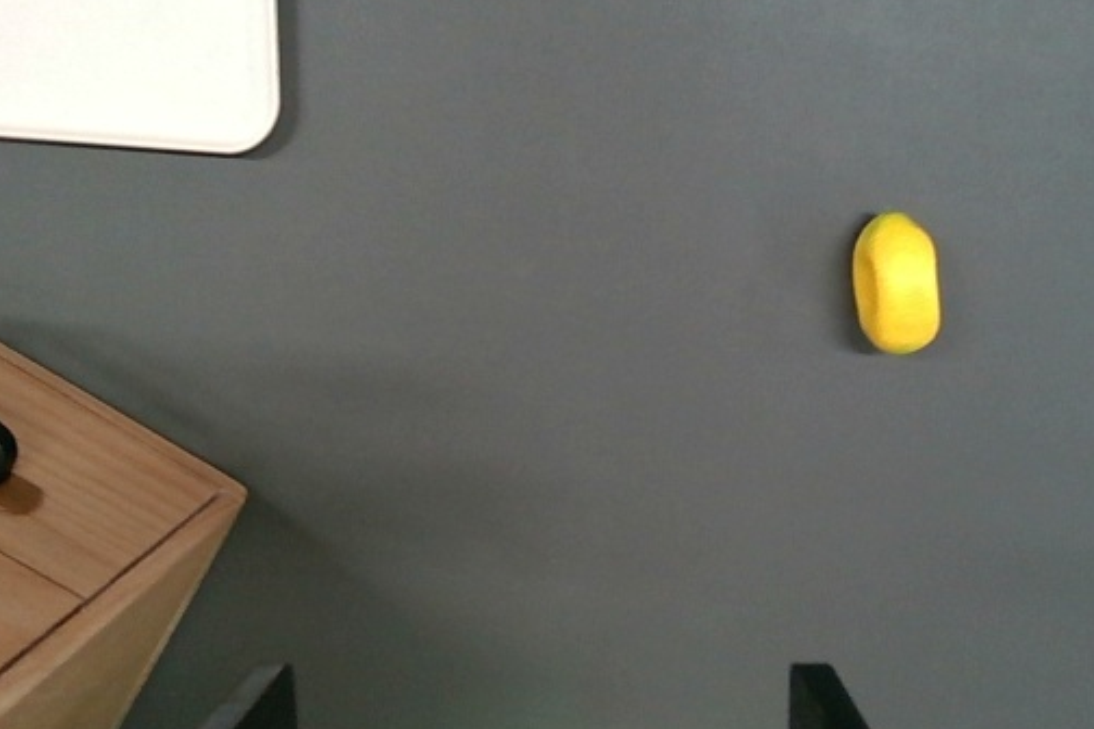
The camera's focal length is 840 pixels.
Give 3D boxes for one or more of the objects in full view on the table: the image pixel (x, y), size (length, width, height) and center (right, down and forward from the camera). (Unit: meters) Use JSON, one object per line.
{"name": "yellow toy", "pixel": [895, 270], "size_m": [0.078, 0.041, 0.051], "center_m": [0.205, -0.051, 0.496]}

